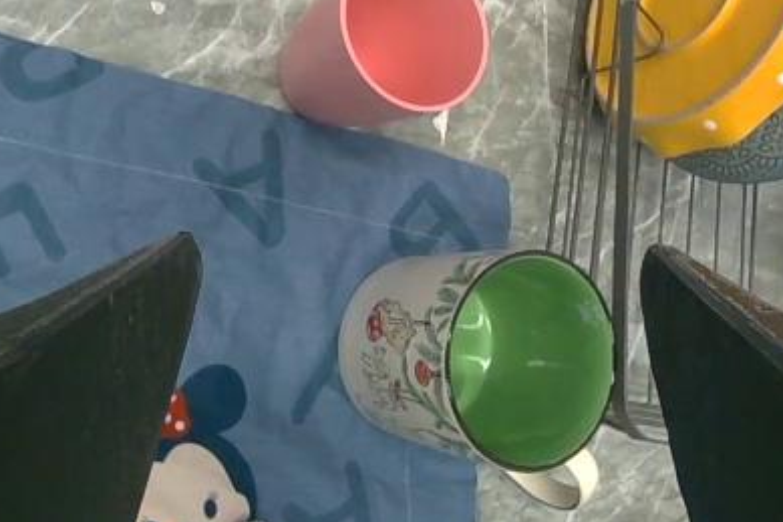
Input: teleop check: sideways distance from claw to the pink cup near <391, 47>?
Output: Left: 2.7 centimeters
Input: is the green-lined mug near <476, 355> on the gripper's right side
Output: Yes
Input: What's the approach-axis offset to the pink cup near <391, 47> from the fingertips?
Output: 23.4 centimeters
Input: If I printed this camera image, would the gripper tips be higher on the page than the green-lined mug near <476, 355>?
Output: Yes
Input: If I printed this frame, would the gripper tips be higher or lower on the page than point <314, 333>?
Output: Higher
